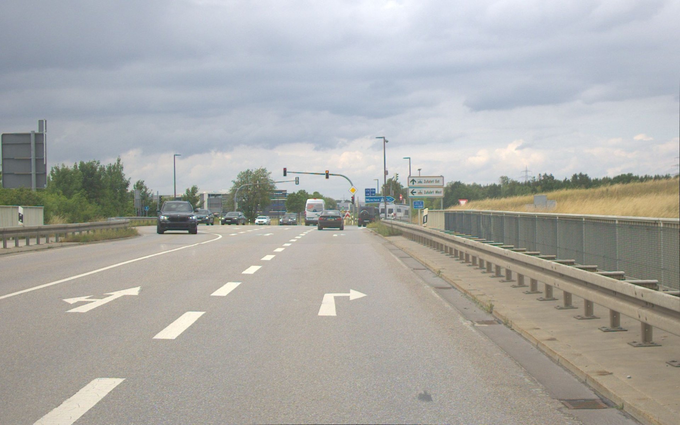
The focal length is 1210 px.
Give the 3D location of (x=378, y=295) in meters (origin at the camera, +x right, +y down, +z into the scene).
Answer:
(0.68, 1.45, 20.32)

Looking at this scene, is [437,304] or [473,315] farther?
[437,304]

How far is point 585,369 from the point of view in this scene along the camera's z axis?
10.7m

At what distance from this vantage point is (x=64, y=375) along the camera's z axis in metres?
10.7

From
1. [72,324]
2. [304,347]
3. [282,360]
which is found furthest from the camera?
[72,324]

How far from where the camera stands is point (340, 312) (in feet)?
56.1

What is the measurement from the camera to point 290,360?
11710mm

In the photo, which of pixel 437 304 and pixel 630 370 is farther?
pixel 437 304

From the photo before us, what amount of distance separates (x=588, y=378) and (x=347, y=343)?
3.61 m

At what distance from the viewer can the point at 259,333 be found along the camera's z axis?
1426 cm

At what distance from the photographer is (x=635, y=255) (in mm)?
16040

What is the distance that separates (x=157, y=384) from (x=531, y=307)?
775 centimetres

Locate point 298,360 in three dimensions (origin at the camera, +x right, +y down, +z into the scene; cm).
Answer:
(-38, 145, 1163)

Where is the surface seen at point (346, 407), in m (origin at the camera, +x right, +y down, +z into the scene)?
(0.07, 1.49, 9.11)

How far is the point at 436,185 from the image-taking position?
58.0 m

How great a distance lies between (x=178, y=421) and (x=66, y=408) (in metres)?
0.97

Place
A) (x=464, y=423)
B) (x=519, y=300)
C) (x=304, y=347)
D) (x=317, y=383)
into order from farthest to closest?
(x=519, y=300) → (x=304, y=347) → (x=317, y=383) → (x=464, y=423)

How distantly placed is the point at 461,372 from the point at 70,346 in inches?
171

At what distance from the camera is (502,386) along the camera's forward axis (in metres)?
10.1

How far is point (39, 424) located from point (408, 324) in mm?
7758

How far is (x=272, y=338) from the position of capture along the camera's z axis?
1355 centimetres

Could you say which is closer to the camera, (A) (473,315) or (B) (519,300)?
(A) (473,315)

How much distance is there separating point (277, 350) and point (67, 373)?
252 cm
